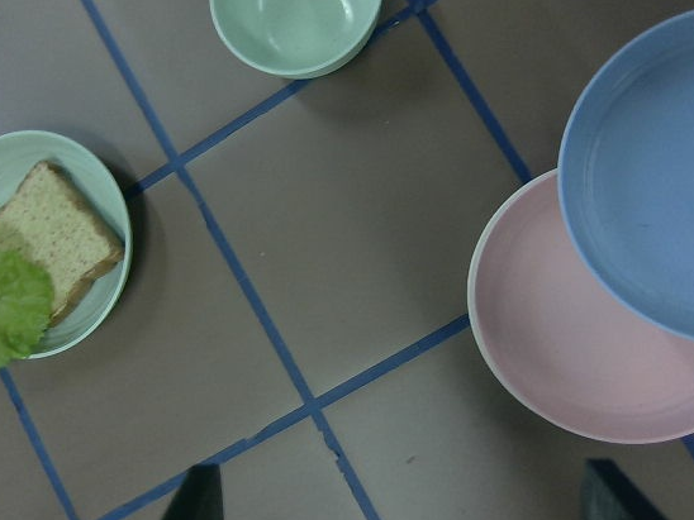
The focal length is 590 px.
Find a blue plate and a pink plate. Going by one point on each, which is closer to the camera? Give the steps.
Blue plate: at (656, 154), depth ≈ 35.4 cm
Pink plate: at (580, 359), depth ≈ 43.9 cm
Depths: 35.4 < 43.9
Closer: blue plate
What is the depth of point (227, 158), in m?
0.51
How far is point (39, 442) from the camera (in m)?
0.53
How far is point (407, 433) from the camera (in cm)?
46.7
